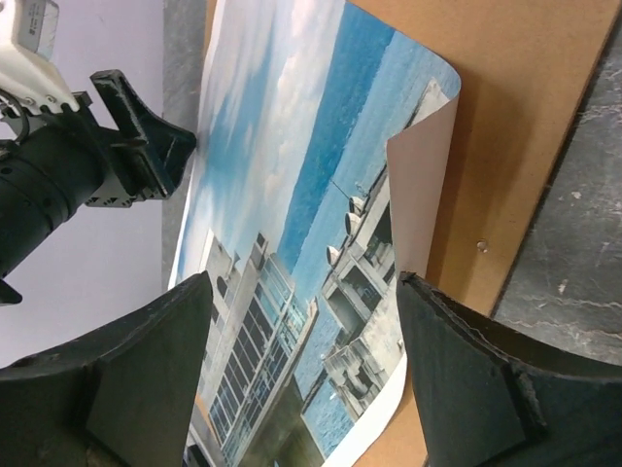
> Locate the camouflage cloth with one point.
Can't see any camouflage cloth
